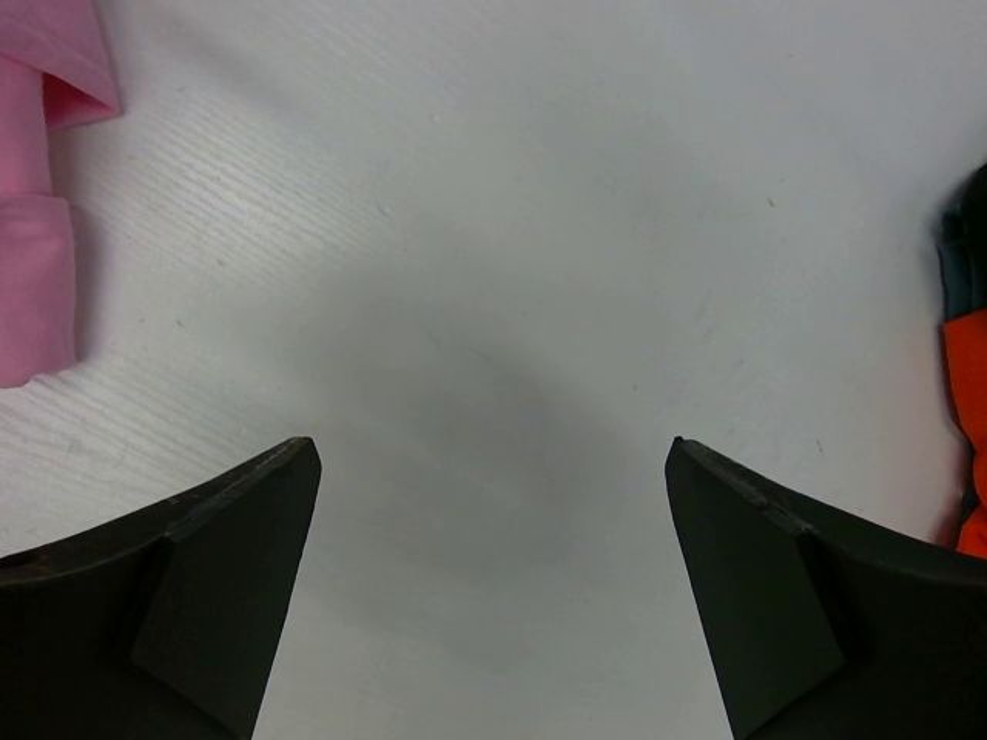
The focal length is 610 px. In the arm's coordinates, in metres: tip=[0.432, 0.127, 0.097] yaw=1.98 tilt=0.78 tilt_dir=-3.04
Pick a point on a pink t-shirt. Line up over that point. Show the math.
Pink t-shirt: pixel (31, 232)
Where the gripper would land: (422, 394)
Error right in the image: about -0.119 m
Error up in the image: about 0.058 m
Image right, in the arm's axes = (cos(yaw), sin(yaw)) = (cos(1.98), sin(1.98)) = (-0.398, 0.917)
Image up, in the arm's axes = (-sin(yaw), cos(yaw)) = (-0.917, -0.398)
Move = error right * image right + error up * image up = -0.119 * (-0.398, 0.917) + 0.058 * (-0.917, -0.398) = (-0.006, -0.132) m
Goal = tip + move = (0.432, 0.127) + (-0.006, -0.132) = (0.426, -0.005) m
Length of the move = sqrt((-0.006)^2 + (-0.132)^2) = 0.132 m
Lined up before the move (within 0.02 m)? 0.132 >= 0.02, so no
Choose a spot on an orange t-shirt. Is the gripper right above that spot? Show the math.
Orange t-shirt: pixel (969, 417)
Where the gripper would land: (422, 394)
Error right in the image: about 0.274 m
Error up in the image: about -0.023 m
Image right, in the arm's axes = (cos(yaw), sin(yaw)) = (cos(1.98), sin(1.98)) = (-0.398, 0.917)
Image up, in the arm's axes = (-sin(yaw), cos(yaw)) = (-0.917, -0.398)
Move = error right * image right + error up * image up = 0.274 * (-0.398, 0.917) + (-0.023) * (-0.917, -0.398) = (-0.088, 0.260) m
Goal = tip + move = (0.432, 0.127) + (-0.088, 0.260) = (0.344, 0.387) m
Length of the move = sqrt((-0.088)^2 + 0.260^2) = 0.274 m
Lined up (within 0.02 m)? 0.274 >= 0.02, so no
